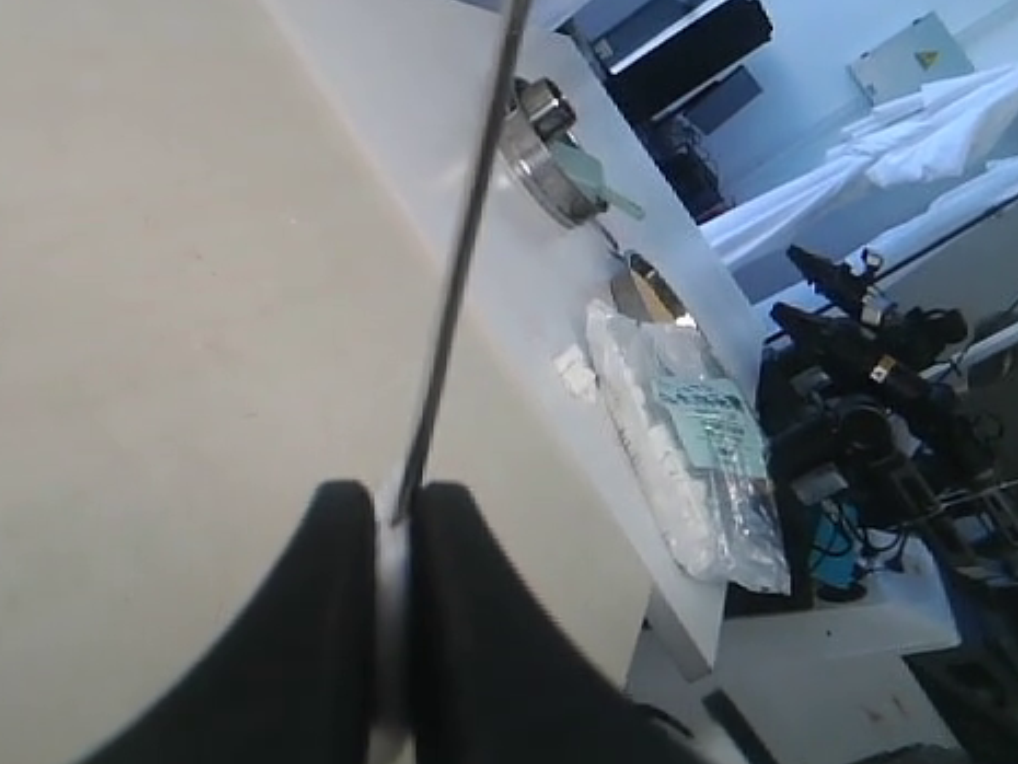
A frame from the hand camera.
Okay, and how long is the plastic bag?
27.4 cm
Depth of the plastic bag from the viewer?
101.1 cm
